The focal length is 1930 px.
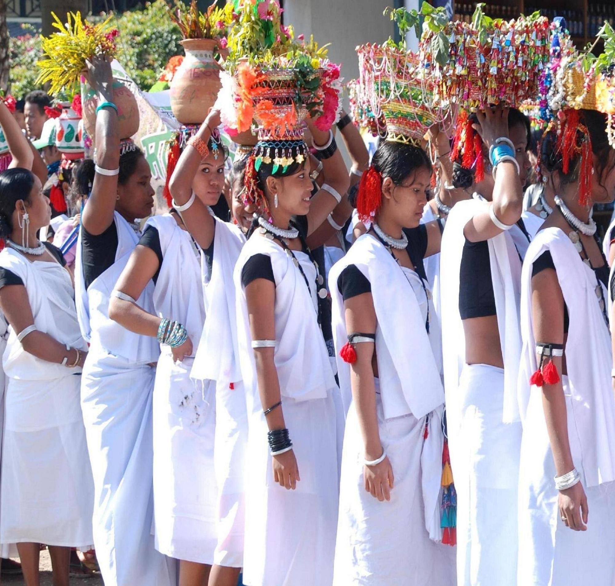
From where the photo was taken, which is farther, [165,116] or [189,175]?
[165,116]

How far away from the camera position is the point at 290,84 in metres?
7.57

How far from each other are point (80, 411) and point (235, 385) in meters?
2.14

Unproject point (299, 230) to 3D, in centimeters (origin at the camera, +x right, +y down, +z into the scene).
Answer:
(-3, -27, 820)

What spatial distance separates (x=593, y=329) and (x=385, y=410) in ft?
3.49

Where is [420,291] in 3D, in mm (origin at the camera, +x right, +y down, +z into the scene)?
(436, -5, 7461)

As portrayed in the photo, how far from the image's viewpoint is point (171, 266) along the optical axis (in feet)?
27.8

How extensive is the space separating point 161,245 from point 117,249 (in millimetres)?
674

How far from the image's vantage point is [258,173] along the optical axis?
25.8 feet

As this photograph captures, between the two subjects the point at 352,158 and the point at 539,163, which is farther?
the point at 352,158

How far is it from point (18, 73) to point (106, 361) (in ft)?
104

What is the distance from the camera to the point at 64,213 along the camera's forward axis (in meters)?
14.1

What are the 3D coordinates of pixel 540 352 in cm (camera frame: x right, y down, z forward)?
(74, 19, 612)

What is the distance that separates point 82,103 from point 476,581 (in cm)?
383

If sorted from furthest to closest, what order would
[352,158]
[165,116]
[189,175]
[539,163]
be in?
[165,116], [352,158], [189,175], [539,163]

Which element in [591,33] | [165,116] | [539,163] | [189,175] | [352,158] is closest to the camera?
[539,163]

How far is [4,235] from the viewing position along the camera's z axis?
32.6ft

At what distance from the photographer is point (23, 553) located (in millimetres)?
9875

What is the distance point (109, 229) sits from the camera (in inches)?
356

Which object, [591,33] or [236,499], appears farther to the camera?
[591,33]

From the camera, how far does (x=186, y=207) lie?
27.6 feet

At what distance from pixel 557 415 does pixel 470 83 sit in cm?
130

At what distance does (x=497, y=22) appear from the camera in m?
6.71
